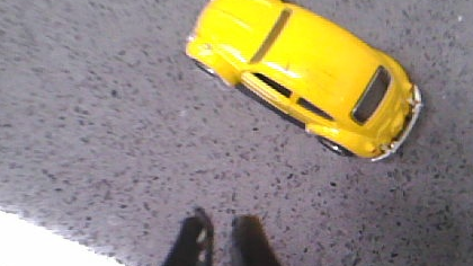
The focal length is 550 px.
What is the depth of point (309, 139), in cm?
26.2
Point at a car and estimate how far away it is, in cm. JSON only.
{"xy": [350, 95], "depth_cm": 23.0}
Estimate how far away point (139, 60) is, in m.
0.273
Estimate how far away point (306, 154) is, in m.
0.260
